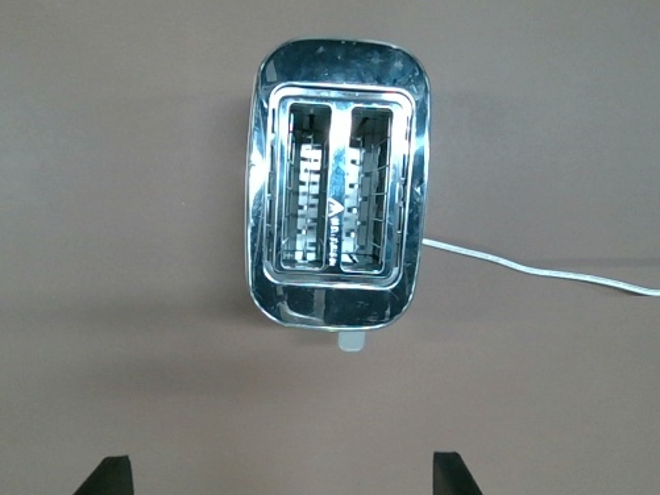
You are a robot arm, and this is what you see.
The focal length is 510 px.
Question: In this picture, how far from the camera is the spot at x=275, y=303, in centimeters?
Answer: Somewhere near 44 centimeters.

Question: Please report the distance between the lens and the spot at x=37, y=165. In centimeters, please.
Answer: 60 centimeters from the camera.

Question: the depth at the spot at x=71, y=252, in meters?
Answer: The spot at x=71, y=252 sits about 0.61 meters away.

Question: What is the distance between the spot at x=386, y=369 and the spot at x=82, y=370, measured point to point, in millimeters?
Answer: Approximately 383 millimeters.

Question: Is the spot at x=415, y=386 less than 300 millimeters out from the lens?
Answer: Nope.

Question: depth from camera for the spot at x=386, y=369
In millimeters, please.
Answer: Looks like 637 millimeters.

